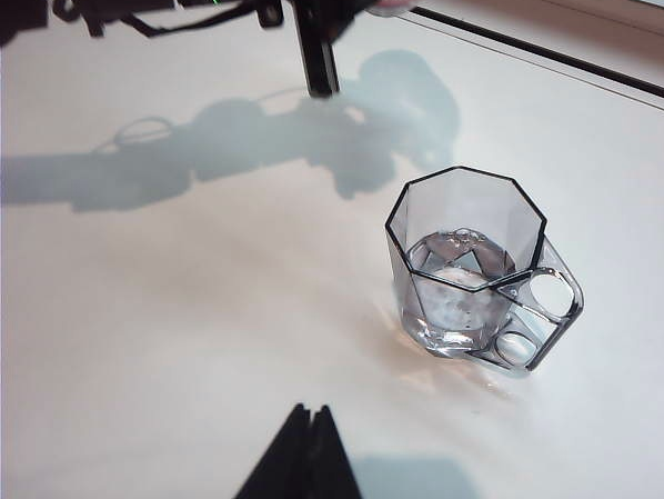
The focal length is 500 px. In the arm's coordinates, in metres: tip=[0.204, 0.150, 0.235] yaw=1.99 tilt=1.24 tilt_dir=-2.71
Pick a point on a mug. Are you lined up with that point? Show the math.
Mug: at (466, 259)
Spot straight below the gripper: below the picture
Offset right in the picture ~ 0.070 m
Offset up in the picture ~ 0.172 m
Picture right, in the arm's axes = (cos(yaw), sin(yaw)) = (cos(1.99), sin(1.99)) = (-0.407, 0.913)
Picture up, in the arm's axes = (-sin(yaw), cos(yaw)) = (-0.913, -0.407)
Move = offset right * picture right + offset up * picture up = 0.070 * (-0.407, 0.913) + 0.172 * (-0.913, -0.407) = (-0.186, -0.006) m
Goal = tip + move = (0.204, 0.150) + (-0.186, -0.006) = (0.018, 0.144) m
Length of the move = sqrt((-0.186)**2 + (-0.006)**2) = 0.186 m
Lined up (within 0.02 m)? 0.186 >= 0.02, so no
